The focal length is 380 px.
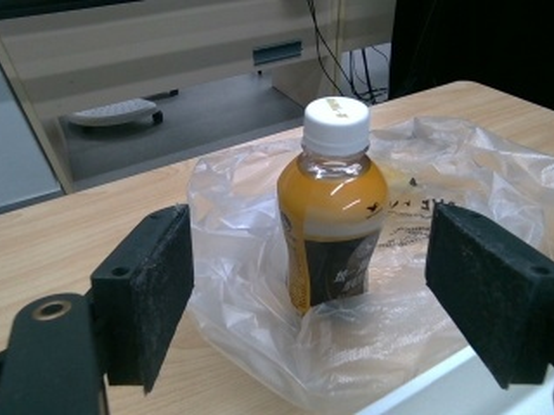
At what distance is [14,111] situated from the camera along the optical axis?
1129 mm

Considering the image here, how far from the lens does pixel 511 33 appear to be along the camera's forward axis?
1.301 meters

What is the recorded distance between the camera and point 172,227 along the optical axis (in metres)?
0.087

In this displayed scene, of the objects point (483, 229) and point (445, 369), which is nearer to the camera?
point (483, 229)

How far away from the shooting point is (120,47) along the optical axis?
46.93 inches

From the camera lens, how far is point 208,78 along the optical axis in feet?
4.543

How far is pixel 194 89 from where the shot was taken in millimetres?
2156

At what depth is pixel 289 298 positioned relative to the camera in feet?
0.758

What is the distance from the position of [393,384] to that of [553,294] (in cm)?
11.5

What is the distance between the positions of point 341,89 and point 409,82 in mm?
353

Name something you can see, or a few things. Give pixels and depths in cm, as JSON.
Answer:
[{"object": "bottle", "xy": [331, 208], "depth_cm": 17.7}]

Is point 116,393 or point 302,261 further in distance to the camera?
point 116,393

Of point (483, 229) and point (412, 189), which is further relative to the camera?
point (412, 189)

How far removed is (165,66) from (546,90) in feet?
4.275

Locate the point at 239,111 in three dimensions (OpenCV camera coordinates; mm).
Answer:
(-191, -490, 1906)

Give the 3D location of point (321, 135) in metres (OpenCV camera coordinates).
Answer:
(0.019, -0.032, 0.167)

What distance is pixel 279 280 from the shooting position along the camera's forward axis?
0.758ft

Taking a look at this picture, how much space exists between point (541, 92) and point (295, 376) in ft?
4.977
